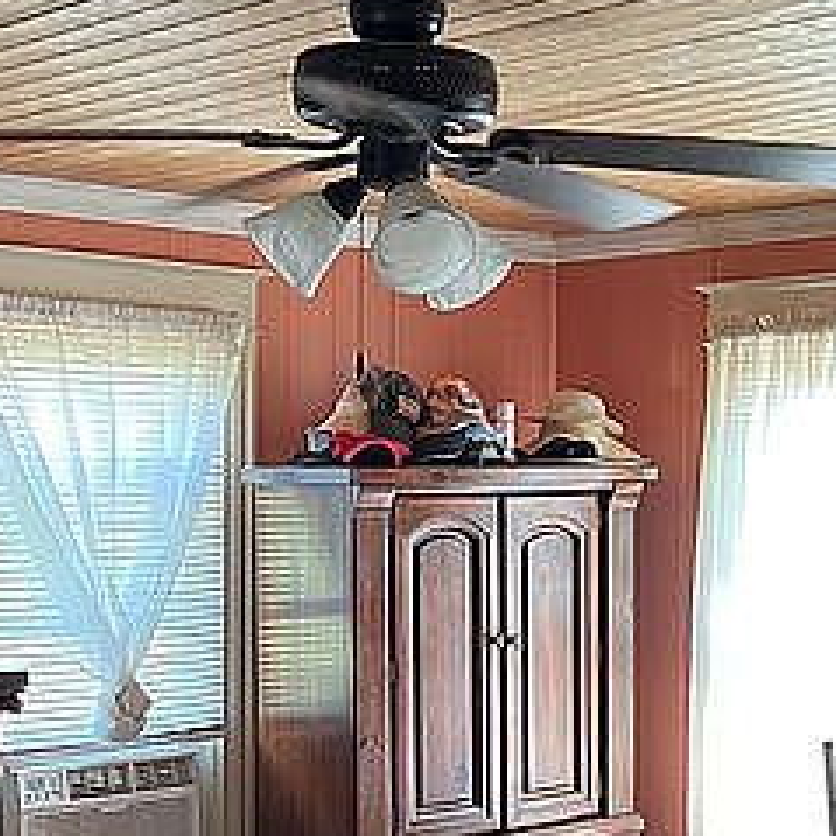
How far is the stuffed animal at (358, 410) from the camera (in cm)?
574.6
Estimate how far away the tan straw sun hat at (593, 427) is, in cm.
612.1
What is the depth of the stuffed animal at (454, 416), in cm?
580.5
